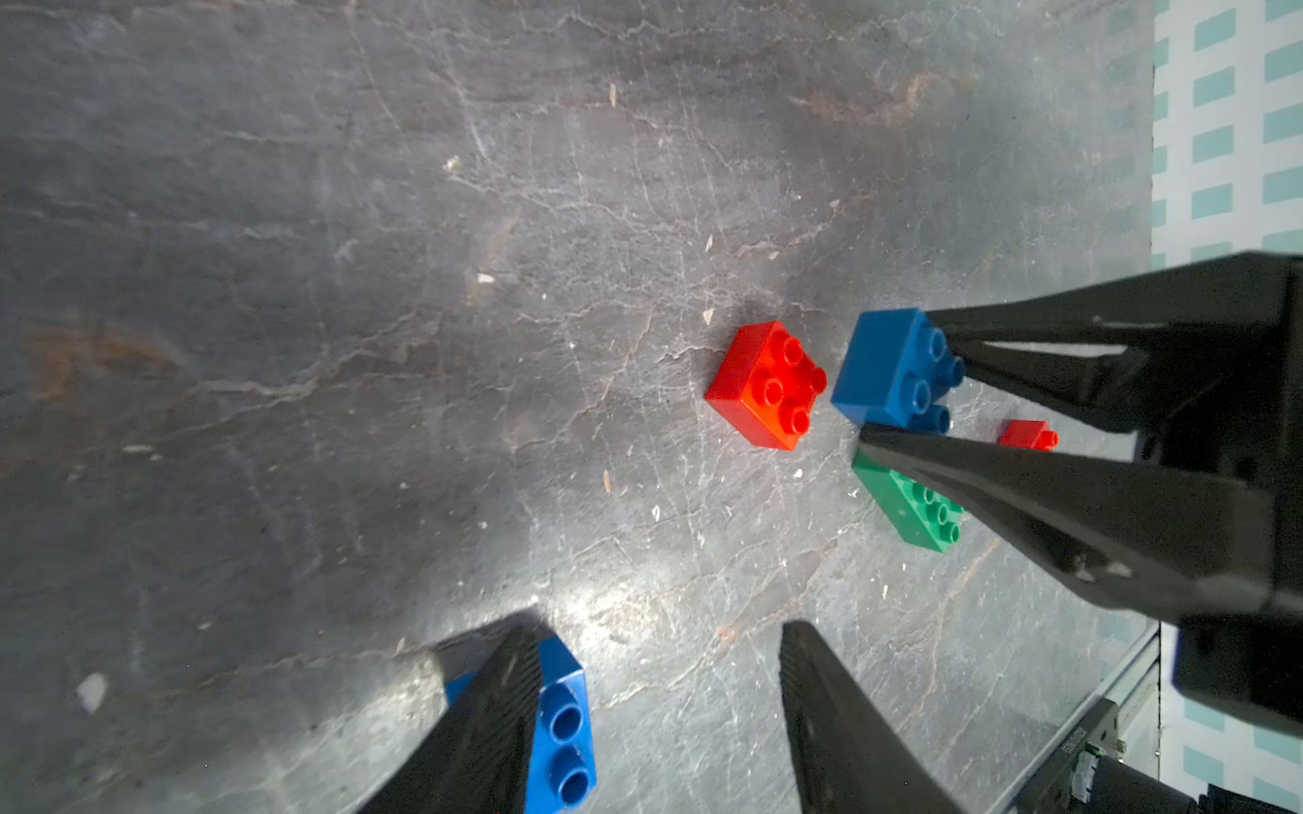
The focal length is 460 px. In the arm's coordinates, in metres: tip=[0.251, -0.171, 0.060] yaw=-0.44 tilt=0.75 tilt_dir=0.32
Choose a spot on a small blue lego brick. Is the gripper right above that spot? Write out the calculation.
Small blue lego brick: at (902, 368)
Spot straight below the gripper: (564, 581)
Offset right in the picture ~ 0.081 m
Offset up in the picture ~ 0.059 m
Picture right, in the arm's axes = (cos(yaw), sin(yaw)) = (cos(-0.44), sin(-0.44)) = (0.905, -0.426)
Picture up, in the arm's axes = (-sin(yaw), cos(yaw)) = (0.426, 0.905)
Move = offset right * picture right + offset up * picture up = 0.081 * (0.905, -0.426) + 0.059 * (0.426, 0.905) = (0.098, 0.019) m
Target = tip + move = (0.251, -0.171) + (0.098, 0.019) = (0.349, -0.152) m
Length of the move = sqrt(0.098**2 + 0.019**2) = 0.100 m
Lined up (within 0.02 m)? 0.100 >= 0.02, so no
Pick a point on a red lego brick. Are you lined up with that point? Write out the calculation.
Red lego brick: at (767, 388)
Spot straight below the gripper: (564, 581)
Offset right in the picture ~ 0.064 m
Offset up in the picture ~ 0.054 m
Picture right, in the arm's axes = (cos(yaw), sin(yaw)) = (cos(-0.44), sin(-0.44)) = (0.905, -0.426)
Picture up, in the arm's axes = (-sin(yaw), cos(yaw)) = (0.426, 0.905)
Move = offset right * picture right + offset up * picture up = 0.064 * (0.905, -0.426) + 0.054 * (0.426, 0.905) = (0.081, 0.022) m
Target = tip + move = (0.251, -0.171) + (0.081, 0.022) = (0.332, -0.149) m
Length of the move = sqrt(0.081**2 + 0.022**2) = 0.084 m
Lined up (within 0.02 m)? 0.084 >= 0.02, so no
